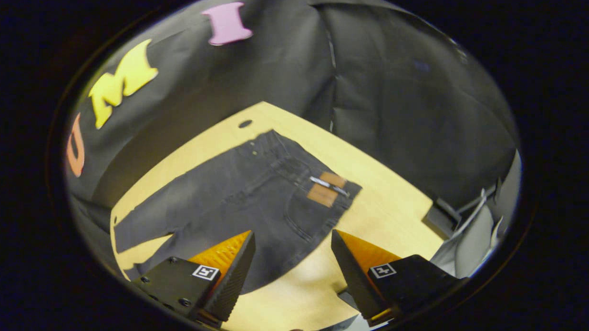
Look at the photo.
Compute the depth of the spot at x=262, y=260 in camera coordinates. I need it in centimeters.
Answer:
16.0 cm.
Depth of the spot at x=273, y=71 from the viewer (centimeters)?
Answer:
55.7 cm.
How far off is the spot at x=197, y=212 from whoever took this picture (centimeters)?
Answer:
24.3 cm.
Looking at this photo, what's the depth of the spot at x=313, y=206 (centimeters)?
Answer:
20.7 cm.
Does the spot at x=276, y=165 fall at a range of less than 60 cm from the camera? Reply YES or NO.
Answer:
YES.
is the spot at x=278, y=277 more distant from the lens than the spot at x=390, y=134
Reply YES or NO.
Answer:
NO.
